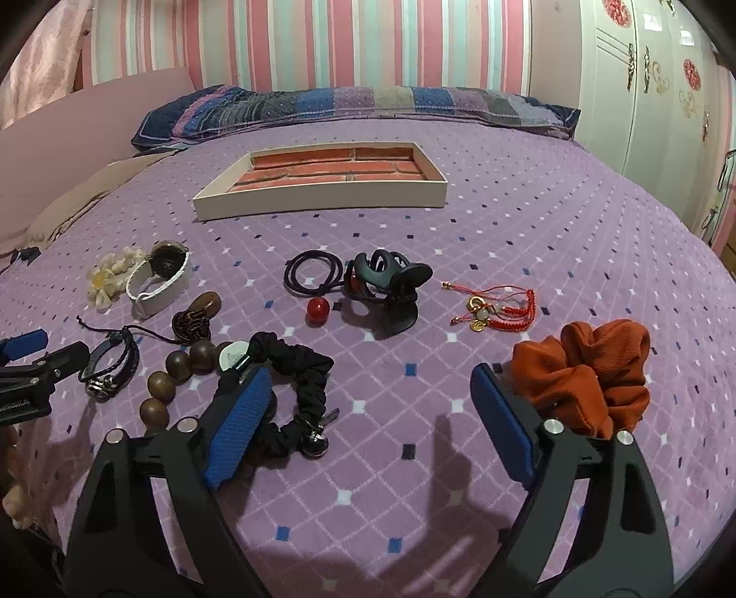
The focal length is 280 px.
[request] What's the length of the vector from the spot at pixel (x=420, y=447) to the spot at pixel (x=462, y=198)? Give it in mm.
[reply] Close to 333 mm.
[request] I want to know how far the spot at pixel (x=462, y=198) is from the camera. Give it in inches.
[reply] 14.2 in from the camera.
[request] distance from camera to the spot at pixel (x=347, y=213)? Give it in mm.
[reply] The depth is 322 mm.
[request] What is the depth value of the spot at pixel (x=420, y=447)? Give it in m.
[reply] Depth: 0.125 m.
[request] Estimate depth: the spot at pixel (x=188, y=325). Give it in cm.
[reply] Looks like 17.1 cm.
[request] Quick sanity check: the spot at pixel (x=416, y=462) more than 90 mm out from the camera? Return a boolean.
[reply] True
